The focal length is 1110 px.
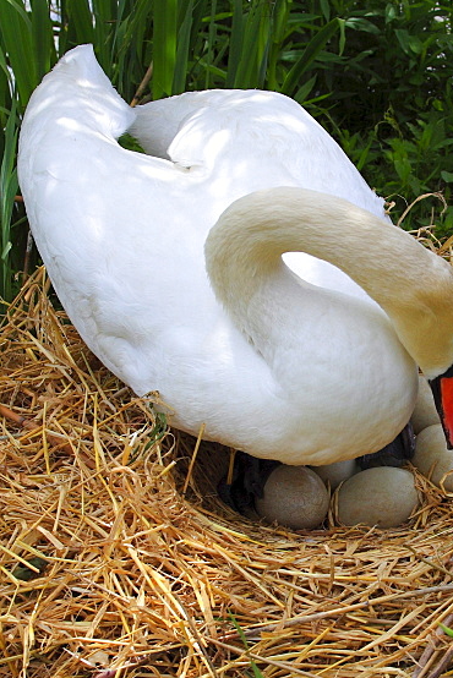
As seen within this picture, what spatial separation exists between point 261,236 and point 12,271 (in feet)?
3.68

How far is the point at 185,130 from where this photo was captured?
9.08ft

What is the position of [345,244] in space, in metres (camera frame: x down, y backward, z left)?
(-0.19, -2.15, -0.23)

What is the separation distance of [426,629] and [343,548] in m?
0.30

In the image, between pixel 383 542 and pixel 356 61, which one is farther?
pixel 356 61

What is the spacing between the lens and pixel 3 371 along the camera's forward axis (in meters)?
2.73

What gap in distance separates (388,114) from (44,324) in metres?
1.62

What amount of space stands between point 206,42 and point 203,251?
49.0 inches

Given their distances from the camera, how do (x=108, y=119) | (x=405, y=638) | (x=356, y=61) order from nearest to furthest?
(x=405, y=638), (x=108, y=119), (x=356, y=61)

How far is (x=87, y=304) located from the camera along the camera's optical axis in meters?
2.47

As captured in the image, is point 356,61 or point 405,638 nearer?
point 405,638

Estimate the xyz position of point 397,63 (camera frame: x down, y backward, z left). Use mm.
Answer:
(-957, -3769, -591)

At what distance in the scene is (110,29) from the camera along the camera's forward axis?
3.18m

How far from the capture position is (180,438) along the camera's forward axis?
2581mm

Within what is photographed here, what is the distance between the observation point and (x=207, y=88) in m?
3.37

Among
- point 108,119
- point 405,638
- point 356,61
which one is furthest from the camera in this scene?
point 356,61

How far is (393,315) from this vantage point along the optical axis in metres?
2.19

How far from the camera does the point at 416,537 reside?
7.65 feet

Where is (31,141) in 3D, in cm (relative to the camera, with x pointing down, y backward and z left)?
(-48, -269, 47)

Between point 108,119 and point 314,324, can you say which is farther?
point 108,119

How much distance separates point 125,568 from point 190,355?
17.3 inches

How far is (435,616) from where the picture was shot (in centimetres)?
207

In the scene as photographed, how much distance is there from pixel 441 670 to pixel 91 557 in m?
0.71
